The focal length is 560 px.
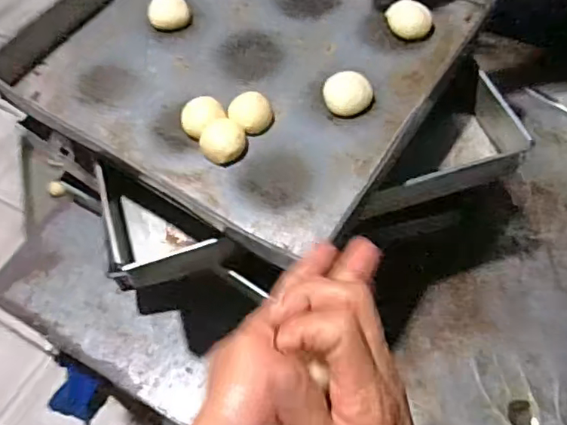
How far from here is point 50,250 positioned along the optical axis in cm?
81.5

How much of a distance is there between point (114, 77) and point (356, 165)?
0.313 meters

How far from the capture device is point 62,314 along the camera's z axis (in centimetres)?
75.6

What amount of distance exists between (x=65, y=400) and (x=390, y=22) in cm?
73.4

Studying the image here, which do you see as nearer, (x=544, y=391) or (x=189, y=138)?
(x=189, y=138)

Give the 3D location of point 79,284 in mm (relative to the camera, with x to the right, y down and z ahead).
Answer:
(-288, 101, 784)

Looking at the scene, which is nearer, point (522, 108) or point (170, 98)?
point (170, 98)

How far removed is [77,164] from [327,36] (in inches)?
13.39

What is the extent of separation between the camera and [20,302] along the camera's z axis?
770mm

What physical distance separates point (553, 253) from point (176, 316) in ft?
1.681

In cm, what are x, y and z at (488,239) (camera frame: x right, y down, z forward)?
(27.5, 3.5, 78.3)

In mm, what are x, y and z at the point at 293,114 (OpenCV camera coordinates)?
(11, -110, 627)

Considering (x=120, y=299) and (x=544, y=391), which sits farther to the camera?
(x=120, y=299)

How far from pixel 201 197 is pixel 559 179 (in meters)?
0.545

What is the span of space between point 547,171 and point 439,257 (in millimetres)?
232

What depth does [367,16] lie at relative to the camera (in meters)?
0.699

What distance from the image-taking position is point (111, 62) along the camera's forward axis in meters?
0.679

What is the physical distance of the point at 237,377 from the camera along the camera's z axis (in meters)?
0.304

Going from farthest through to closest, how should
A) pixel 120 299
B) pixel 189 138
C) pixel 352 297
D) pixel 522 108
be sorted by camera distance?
pixel 522 108
pixel 120 299
pixel 189 138
pixel 352 297

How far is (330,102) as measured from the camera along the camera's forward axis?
0.619m

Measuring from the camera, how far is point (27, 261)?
80.5cm

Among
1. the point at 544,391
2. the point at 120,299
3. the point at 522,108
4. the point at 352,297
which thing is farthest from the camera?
the point at 522,108

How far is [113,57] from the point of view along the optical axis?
26.83 inches
